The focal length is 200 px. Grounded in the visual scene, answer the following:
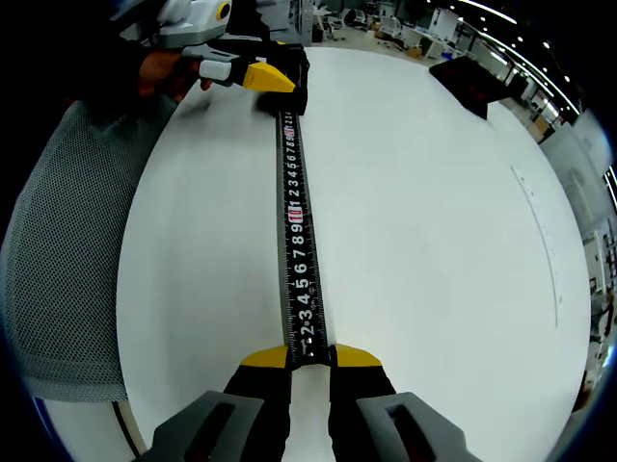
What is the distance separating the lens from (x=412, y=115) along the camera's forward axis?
21.7 centimetres

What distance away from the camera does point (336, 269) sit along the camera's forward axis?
14.3 centimetres

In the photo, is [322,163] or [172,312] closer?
[172,312]

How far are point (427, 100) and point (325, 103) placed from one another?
0.199 metres

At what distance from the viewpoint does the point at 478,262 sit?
0.148m

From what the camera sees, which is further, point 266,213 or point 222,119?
point 222,119

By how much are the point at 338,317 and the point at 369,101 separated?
27.0cm

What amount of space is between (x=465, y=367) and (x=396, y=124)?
0.273 meters

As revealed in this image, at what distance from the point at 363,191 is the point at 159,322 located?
20.5 cm

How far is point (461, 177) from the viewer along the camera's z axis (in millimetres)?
182

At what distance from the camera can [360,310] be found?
13.4cm

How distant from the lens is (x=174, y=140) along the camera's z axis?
0.195m

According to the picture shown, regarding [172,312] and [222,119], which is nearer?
[172,312]

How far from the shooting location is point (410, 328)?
12.9 centimetres

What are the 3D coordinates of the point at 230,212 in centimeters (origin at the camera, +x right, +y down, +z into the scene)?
(-6.5, -2.8, 15.8)

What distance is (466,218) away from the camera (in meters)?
0.163

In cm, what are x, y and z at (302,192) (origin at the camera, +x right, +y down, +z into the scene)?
(-0.6, -4.0, 14.7)

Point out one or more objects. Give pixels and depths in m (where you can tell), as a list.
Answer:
- grey mesh chair (67, 250)
- numbered blade (296, 221): 0.135 m
